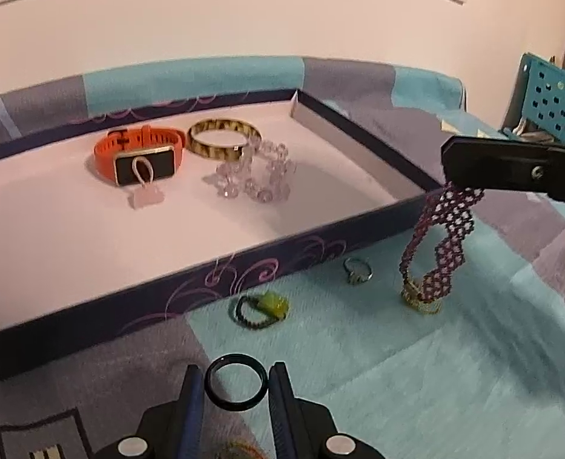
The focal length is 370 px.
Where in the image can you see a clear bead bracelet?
[255,178]

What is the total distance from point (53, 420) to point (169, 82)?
12.93 inches

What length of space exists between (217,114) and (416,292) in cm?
22.6

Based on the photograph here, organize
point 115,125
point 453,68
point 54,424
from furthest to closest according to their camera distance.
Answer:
point 453,68
point 115,125
point 54,424

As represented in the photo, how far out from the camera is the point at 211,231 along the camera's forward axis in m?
0.22

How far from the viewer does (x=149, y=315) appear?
15.6 cm

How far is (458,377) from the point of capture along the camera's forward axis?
169 mm

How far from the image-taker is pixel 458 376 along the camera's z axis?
0.17 m

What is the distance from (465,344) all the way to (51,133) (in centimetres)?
31.9

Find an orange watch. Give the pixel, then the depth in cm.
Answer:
(141,151), 22.9 cm

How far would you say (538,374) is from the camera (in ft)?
0.58

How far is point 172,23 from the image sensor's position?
1.087ft

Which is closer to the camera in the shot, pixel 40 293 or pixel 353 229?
pixel 40 293

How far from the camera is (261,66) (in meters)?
0.40

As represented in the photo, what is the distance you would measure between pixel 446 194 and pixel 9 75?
0.37 meters

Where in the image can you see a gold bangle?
(224, 140)

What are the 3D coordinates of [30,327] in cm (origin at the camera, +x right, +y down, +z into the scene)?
(-9.8, 3.6, 11.7)

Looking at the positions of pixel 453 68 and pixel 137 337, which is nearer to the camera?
pixel 137 337

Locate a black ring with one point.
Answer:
(235, 389)

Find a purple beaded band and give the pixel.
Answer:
[442, 239]

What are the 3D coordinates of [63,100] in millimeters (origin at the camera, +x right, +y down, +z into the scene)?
(-201, -130, 295)

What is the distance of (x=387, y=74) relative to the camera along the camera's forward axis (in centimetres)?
50.6
